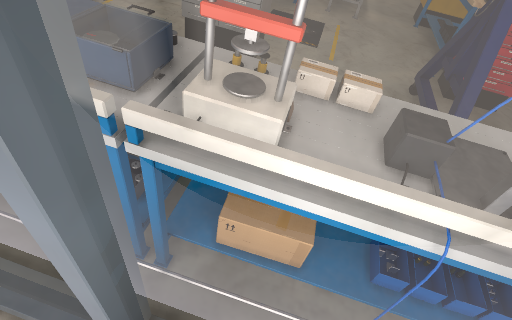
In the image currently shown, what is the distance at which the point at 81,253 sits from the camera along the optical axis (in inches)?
23.42

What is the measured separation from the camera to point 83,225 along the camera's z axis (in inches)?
22.50

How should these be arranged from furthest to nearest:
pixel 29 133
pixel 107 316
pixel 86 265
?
pixel 107 316
pixel 86 265
pixel 29 133

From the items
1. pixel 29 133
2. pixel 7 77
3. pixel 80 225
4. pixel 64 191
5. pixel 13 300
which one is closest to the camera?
pixel 7 77

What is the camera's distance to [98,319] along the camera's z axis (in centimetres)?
86.0

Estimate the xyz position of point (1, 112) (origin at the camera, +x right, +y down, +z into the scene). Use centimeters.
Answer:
(-29.4, -5.5, 34.3)

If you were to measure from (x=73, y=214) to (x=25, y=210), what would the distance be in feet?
0.24

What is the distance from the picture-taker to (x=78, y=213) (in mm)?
544

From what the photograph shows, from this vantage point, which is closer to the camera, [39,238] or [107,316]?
[39,238]

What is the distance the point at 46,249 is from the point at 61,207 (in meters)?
0.14

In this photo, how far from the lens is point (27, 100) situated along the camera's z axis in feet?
1.22

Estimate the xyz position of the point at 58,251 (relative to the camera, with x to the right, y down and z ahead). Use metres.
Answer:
(-0.371, 0.172, 0.558)

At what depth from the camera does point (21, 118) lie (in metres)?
0.37

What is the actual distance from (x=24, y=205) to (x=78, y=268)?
8.22 inches

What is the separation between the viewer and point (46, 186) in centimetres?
44.7

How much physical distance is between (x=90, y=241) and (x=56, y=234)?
4.49 inches

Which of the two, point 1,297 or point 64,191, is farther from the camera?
point 1,297

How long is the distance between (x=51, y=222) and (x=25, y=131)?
175 mm

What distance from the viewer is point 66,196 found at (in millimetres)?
498

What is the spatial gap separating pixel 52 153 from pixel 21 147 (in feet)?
0.18

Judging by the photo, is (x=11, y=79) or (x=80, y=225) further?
(x=80, y=225)

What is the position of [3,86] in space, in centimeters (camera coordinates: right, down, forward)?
(-28.6, -8.3, 33.6)

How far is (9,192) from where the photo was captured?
441 mm
